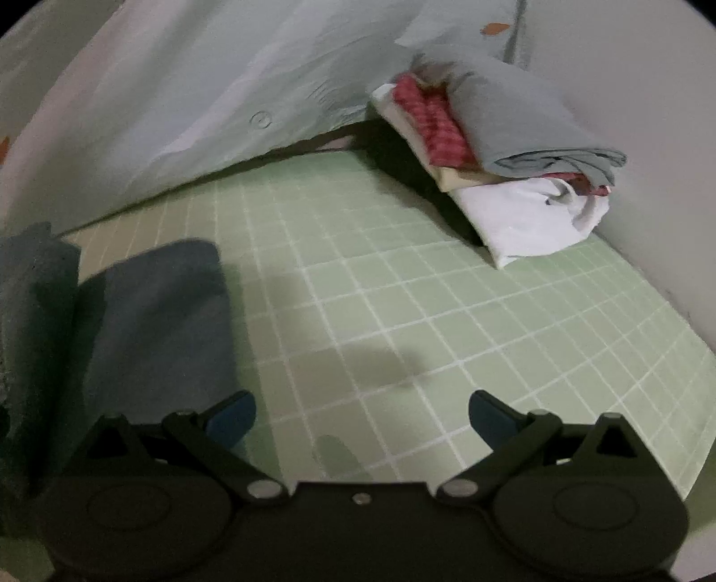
### Is the denim near <152, 314> at a shallower depth than the light printed sheet near <202, 90>?
Yes.

### Depth of the spot at pixel <303, 331> from the viewer?
Approx. 9.6 inches.

### Distance of the spot at pixel <600, 162> from the lens?
Approx. 11.1 inches.

### What depth would a depth sensor at the camera report for the spot at pixel <165, 170>?
Approx. 14.7 inches.

### Please determine whether the spot at pixel <450, 460> is closer to the camera than the spot at pixel <451, 298>.
Yes.

### Depth to the spot at pixel <390, 407>, please.
Approx. 7.9 inches.

